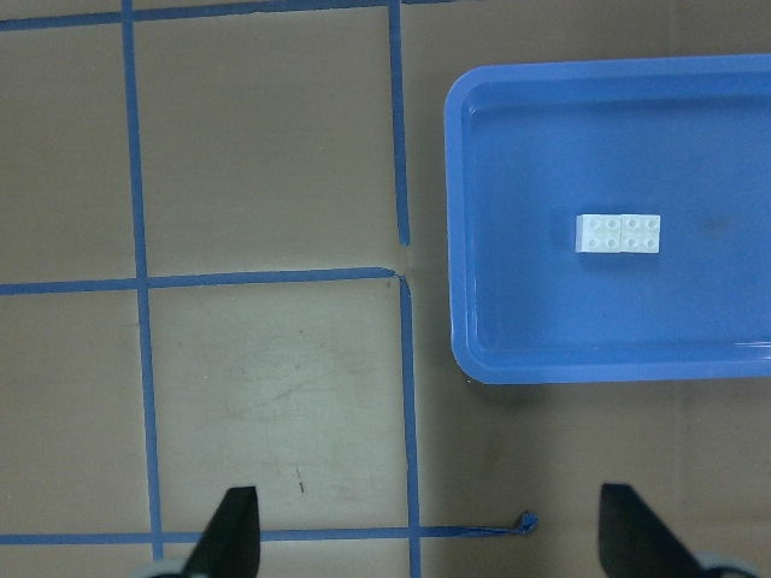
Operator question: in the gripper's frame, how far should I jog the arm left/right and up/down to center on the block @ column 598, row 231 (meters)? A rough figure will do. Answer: You'd move 0.17 m to the right and 0.07 m up.
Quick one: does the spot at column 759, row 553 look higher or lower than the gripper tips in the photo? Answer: In the photo, the spot at column 759, row 553 appears lower than the gripper tips.
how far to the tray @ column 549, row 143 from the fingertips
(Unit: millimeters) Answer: It's 401 mm.
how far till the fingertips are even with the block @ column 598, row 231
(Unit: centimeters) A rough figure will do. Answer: Roughly 32 cm.
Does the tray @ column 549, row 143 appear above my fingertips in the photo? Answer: Yes.
